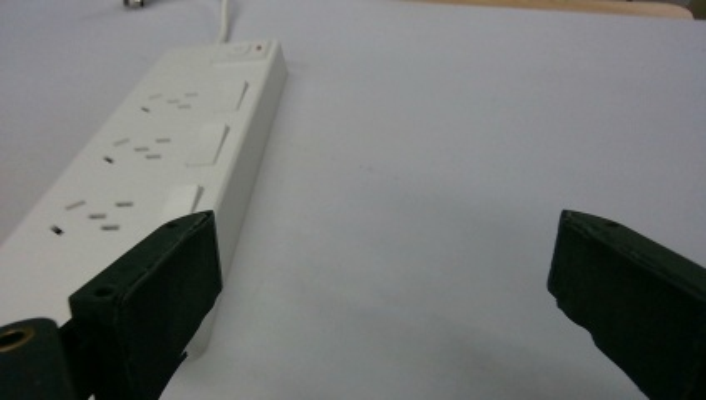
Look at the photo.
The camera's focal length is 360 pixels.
(1) As seen in the photo, which lies farther from the camera: pixel (97, 62) or pixel (252, 229)?
[A] pixel (97, 62) [B] pixel (252, 229)
Solution: A
(2) Answer this for the image: pixel (132, 287) closer to the camera than pixel (317, 324)?
[A] Yes [B] No
Solution: A
(3) So how far away from us is pixel (273, 325) in this picture?
[A] 14 cm [B] 26 cm [C] 7 cm [D] 4 cm
Solution: A
(4) How far is pixel (97, 62) located from pixel (252, 229)?
[A] 27 cm [B] 42 cm
Solution: A
(5) Which is farther from the spot the photo was taken from, pixel (342, 167) or pixel (74, 237)?
[A] pixel (74, 237) [B] pixel (342, 167)
Solution: B
(6) dist pixel (342, 167) to pixel (273, 325)?
[A] 9 cm [B] 20 cm
Solution: A
